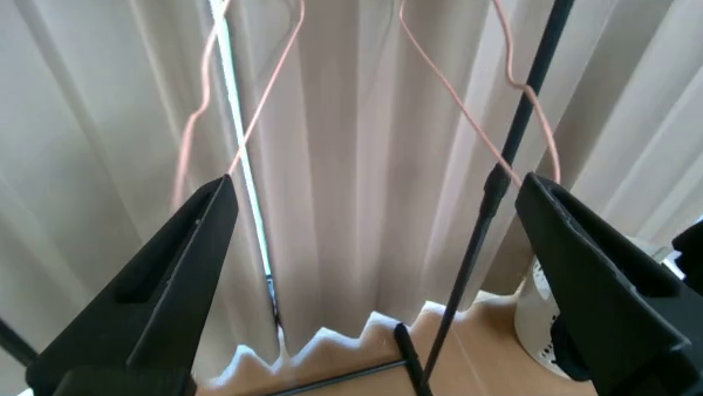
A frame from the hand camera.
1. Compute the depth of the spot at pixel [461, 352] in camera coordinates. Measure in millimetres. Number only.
1239
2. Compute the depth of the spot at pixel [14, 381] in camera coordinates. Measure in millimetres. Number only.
1044
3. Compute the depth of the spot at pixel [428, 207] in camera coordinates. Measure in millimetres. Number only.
900
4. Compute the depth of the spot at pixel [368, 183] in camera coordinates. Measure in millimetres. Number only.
816
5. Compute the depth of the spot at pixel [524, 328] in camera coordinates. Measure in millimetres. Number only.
1202
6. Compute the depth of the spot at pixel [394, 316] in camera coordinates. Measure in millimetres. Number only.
1271
